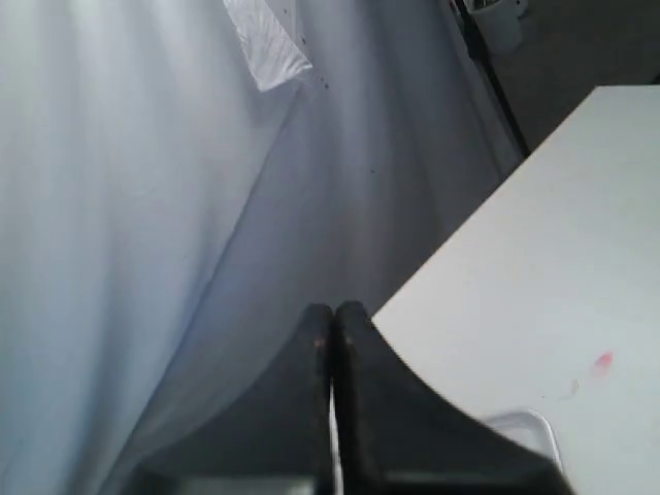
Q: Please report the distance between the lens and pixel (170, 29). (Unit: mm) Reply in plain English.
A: From the viewpoint of this photo, pixel (170, 29) is 1002 millimetres away.
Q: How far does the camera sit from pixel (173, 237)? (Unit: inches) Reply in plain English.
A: From the lens, pixel (173, 237) is about 42.2 inches away.
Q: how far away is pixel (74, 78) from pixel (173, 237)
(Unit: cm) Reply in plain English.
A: The estimated distance from pixel (74, 78) to pixel (173, 237) is 35.1 centimetres.
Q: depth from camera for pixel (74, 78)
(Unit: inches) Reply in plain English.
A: Pixel (74, 78) lies at roughly 36.6 inches from the camera.
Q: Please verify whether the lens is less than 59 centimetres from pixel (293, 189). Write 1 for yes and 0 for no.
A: 0
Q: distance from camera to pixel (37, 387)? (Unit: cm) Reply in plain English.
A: Pixel (37, 387) has a depth from the camera of 96.9 centimetres.
